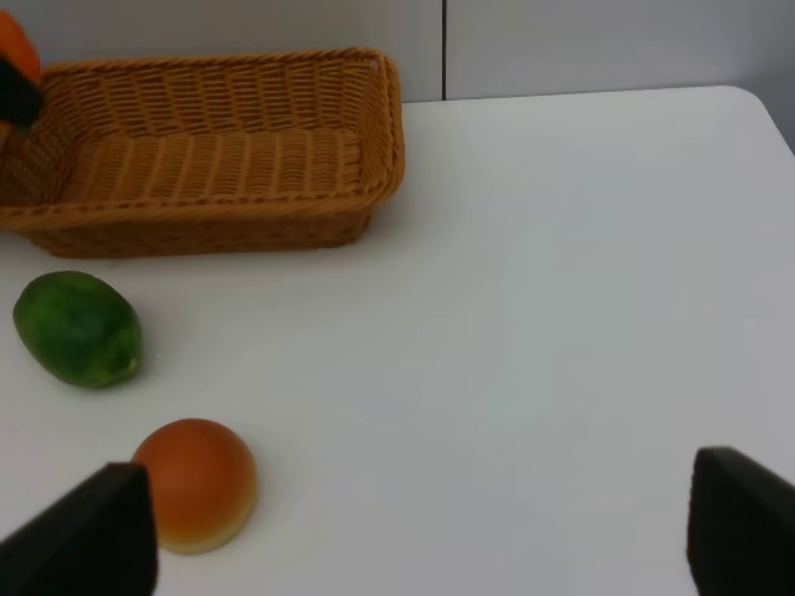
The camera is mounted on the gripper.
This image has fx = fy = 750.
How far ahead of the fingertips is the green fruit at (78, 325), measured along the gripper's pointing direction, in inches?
12.0
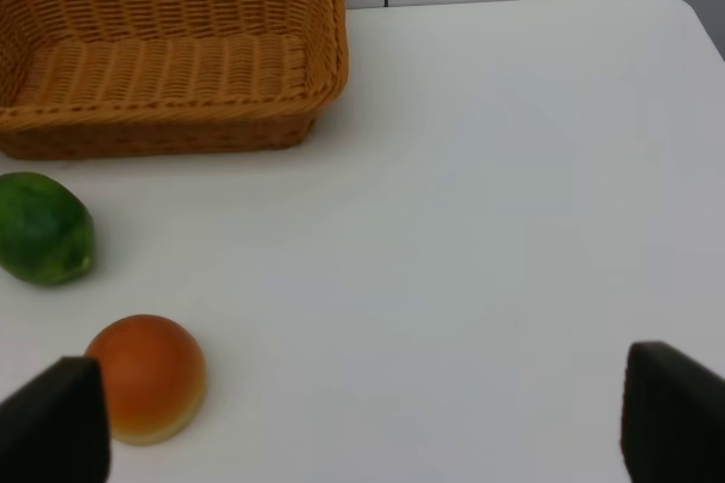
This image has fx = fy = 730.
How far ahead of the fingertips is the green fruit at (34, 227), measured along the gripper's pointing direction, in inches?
12.0
